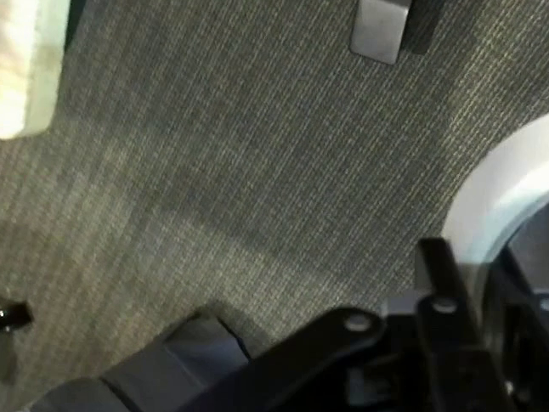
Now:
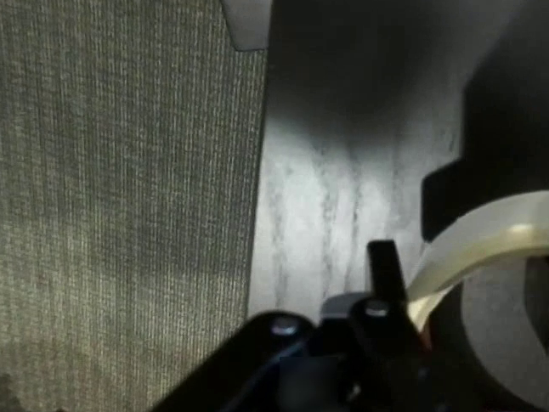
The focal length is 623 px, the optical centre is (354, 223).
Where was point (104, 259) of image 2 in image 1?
[134, 181]
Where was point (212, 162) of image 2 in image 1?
[277, 137]
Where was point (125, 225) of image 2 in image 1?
[168, 159]
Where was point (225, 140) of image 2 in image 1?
[298, 122]
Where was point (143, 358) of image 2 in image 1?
[128, 285]
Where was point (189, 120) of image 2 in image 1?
[272, 90]
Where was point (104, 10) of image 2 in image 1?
out of view
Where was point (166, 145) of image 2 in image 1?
[241, 104]
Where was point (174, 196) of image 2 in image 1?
[226, 152]
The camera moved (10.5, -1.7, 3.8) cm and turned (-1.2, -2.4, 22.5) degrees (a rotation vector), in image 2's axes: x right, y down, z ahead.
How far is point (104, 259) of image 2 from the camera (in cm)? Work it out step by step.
Match in image 1: (134, 181)
Lens distortion: small
Without the rotation = (134, 181) rotated by (1.2, 2.4, -22.5) degrees = (160, 250)
Parallax in x = 160 - 104 = 56 px
Pixels from centre = 160 - 354 = -194 px
Depth = (focal length * move right - pixels from centre * move ahead) / parallax = (623 * 10.5 - (-194) * 3.8) / 56 = (6541.5 - (-737.2)) / 56 = 7278.7 / 56 = 130.0 cm
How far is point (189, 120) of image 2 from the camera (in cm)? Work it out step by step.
Match in image 1: (272, 90)
Lens distortion: small
Without the rotation = (272, 90) rotated by (1.2, 2.4, -22.5) degrees = (250, 114)
Parallax in x = 250 - 189 = 61 px
Pixels from centre = 250 - 354 = -104 px
Depth = (focal length * move right - pixels from centre * move ahead) / parallax = (623 * 10.5 - (-104) * 3.8) / 61 = (6541.5 - (-395.2)) / 61 = 6936.7 / 61 = 113.7 cm
